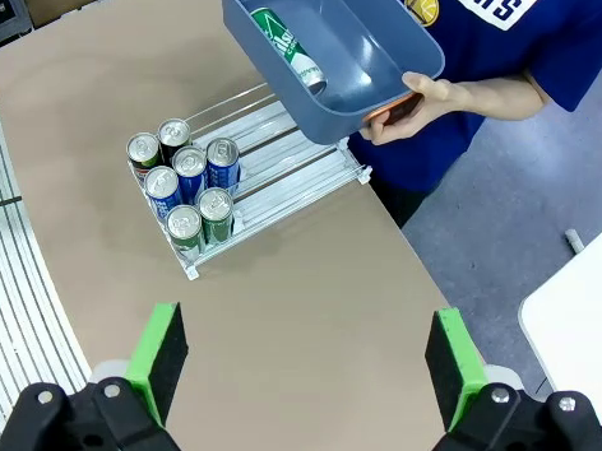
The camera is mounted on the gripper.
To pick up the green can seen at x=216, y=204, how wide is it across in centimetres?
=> 4.6
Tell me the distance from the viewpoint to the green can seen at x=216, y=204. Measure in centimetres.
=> 65.7
